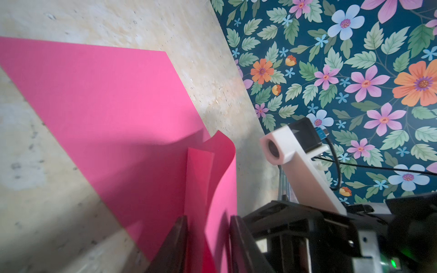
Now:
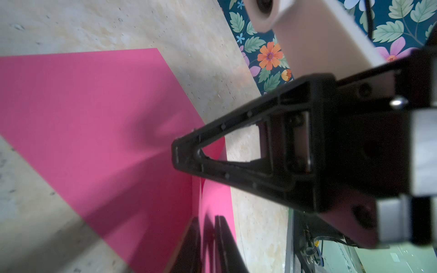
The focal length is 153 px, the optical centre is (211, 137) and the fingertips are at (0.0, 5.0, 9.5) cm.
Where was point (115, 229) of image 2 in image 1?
[127, 209]
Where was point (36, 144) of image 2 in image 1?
[63, 122]
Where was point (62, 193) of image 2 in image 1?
[83, 169]
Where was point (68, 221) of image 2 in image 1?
[88, 196]
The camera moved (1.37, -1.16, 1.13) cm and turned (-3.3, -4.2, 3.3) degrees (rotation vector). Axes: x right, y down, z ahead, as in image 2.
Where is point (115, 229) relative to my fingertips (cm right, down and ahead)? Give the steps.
Same point in image 1: (127, 209)
Lens distortion: small
Without the rotation = (127, 209) rotated by (3.3, 4.2, -3.3) degrees = (147, 200)
Shift in x = 147 - 115 = 32 px
Pixels from centre = 147 - 211 = -64 px
Depth = (focal length * move right - pixels from centre * move ahead) / shift = (153 * 1.37 - (-64) * 1.13) / 32 = (209.61 - (-72.32)) / 32 = 281.93 / 32 = 8.8 cm
Right of the camera ≈ -5.5 cm
Down from the camera ≈ 5.0 cm
From the fingertips = (right, down, depth) - fingertips = (-5.5, 5.0, 8.8) - (0.0, 5.0, 9.5) = (-5.5, 0.0, -0.7) cm
Between the fingers? no
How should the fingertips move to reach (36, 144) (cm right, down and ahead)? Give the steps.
Same point in image 1: (63, 122)
Lens distortion: small
Without the rotation = (63, 122) rotated by (3.3, 4.2, -3.3) degrees = (82, 122)
Shift in x = 82 - 36 = 46 px
Pixels from centre = 82 - 211 = -129 px
Depth = (focal length * move right - pixels from centre * move ahead) / shift = (153 * 1.37 - (-129) * 1.13) / 46 = (209.61 - (-145.77)) / 46 = 355.38 / 46 = 7.7 cm
Right of the camera = (x - centre x) * depth / focal length = (36 - 211) * 7.7 / 153 = -8.8 cm
Down from the camera = (y - centre y) * depth / focal length = (144 - 137) * 7.7 / 153 = 0.4 cm
From the fingertips = (right, down, depth) - fingertips = (-8.8, 0.4, 7.7) - (0.0, 5.0, 9.5) = (-8.8, -4.6, -1.8) cm
Between the fingers? no
